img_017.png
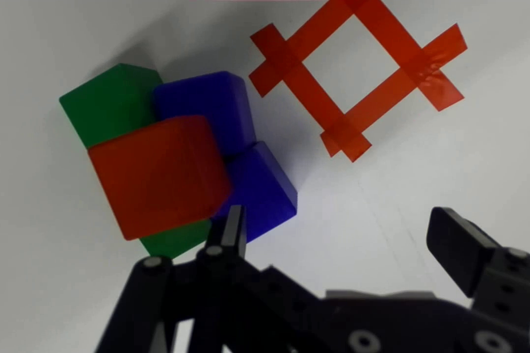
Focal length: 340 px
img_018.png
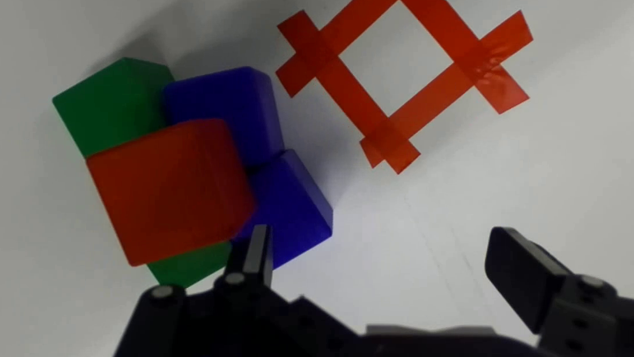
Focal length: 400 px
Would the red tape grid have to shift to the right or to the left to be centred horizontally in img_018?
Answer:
left
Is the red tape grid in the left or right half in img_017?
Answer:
right
